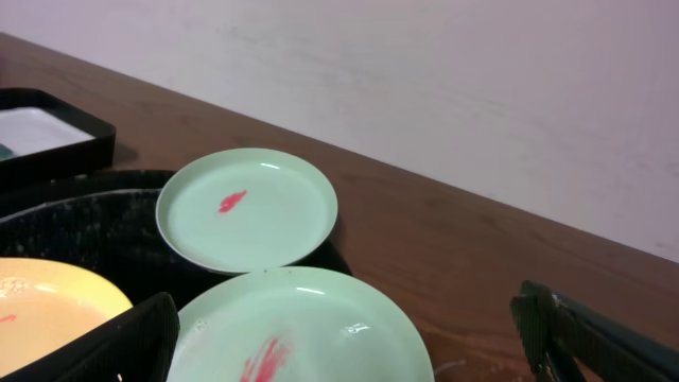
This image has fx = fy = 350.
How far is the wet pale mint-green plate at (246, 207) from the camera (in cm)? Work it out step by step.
True size ≈ 18.4 cm
Opposite edges: (156, 210), (336, 210)
Size in pixels = 336 - 156 = 180 px
Depth = focal length * true size / size in pixels = 350 * 18.4 / 180 = 35.8 cm
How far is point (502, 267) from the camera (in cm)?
43.6
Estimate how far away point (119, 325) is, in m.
0.074
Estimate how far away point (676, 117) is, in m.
0.478
